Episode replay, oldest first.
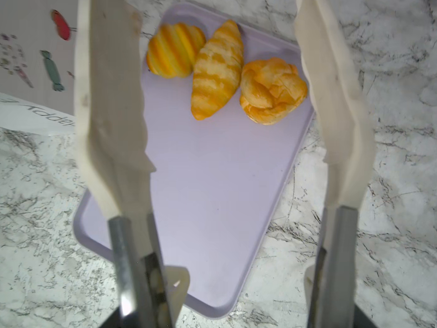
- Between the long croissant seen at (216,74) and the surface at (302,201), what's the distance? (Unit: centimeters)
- 20.2 centimeters
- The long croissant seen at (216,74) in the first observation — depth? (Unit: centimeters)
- 28.0 centimeters
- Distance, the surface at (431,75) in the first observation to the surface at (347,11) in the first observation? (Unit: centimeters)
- 14.9 centimeters
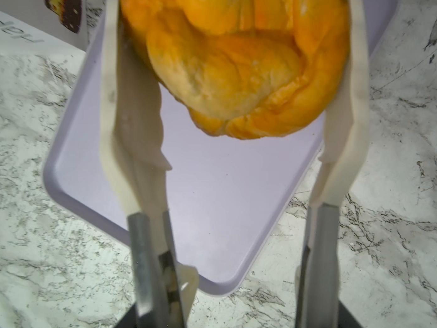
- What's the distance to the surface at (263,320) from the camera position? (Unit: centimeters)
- 26.6 centimeters
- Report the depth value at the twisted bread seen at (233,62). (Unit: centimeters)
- 6.7 centimeters
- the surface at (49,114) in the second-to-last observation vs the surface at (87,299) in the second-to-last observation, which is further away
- The surface at (87,299) in the second-to-last observation
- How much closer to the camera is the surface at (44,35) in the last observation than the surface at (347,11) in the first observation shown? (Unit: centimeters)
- 8.2 centimeters
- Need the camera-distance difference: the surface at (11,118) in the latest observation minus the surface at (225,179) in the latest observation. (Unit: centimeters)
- 3.9 centimeters
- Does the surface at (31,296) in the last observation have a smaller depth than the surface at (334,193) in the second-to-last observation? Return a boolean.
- False
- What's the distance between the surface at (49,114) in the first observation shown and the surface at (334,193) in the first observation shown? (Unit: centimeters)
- 32.3 centimeters
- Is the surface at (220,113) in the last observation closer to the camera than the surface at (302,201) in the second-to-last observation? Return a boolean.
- True
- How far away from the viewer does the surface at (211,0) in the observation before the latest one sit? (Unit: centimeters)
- 33.6 centimeters
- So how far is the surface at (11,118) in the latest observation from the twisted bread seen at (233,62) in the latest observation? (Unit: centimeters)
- 33.8 centimeters
